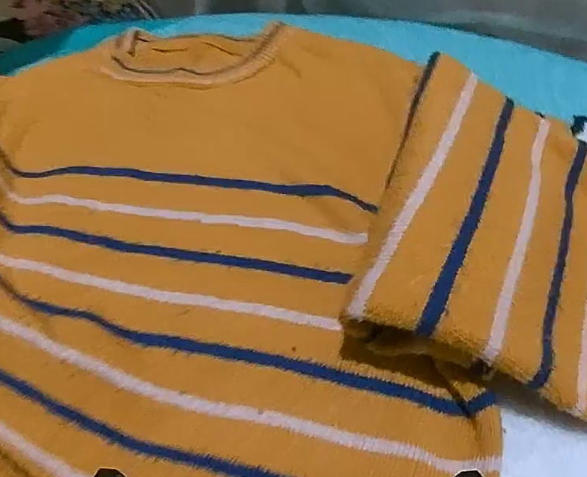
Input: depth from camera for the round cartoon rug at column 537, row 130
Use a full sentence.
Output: I don't see any round cartoon rug in this image.
